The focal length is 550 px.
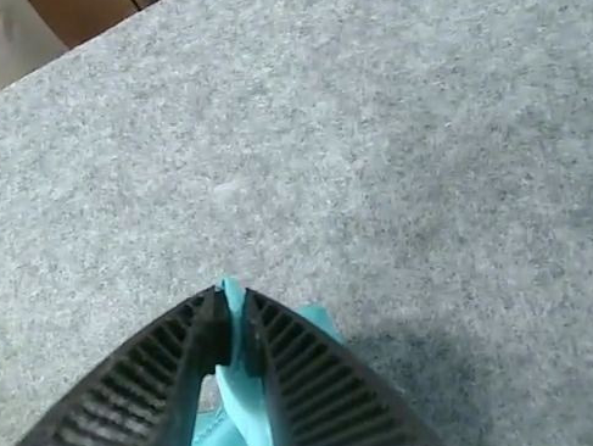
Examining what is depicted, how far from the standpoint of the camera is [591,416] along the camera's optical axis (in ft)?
0.603

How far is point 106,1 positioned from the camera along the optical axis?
753mm

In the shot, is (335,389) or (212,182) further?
(212,182)

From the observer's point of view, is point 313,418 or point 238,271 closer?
point 313,418

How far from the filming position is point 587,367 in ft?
0.610

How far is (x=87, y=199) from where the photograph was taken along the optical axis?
0.233 m

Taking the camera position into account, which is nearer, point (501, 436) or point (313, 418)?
point (313, 418)

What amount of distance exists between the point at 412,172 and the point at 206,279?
90 millimetres

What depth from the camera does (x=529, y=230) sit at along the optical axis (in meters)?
0.196

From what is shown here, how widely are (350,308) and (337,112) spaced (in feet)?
0.249

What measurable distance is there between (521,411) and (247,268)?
109 mm

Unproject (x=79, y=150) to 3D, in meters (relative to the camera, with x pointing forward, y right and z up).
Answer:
(0.236, -0.094, 0.032)

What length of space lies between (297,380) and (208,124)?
0.146 m

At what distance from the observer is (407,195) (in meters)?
0.209

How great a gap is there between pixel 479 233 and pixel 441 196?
18mm

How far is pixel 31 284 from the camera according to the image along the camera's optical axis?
0.236 m

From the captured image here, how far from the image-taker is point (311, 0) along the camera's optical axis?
0.739ft

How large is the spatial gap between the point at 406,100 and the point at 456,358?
9.6 cm

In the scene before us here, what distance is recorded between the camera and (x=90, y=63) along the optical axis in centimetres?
24.2

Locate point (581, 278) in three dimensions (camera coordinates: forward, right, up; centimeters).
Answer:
(19.0, 9.4, -1.8)

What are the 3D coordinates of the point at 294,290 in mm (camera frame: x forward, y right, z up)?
(216, -1, -26)
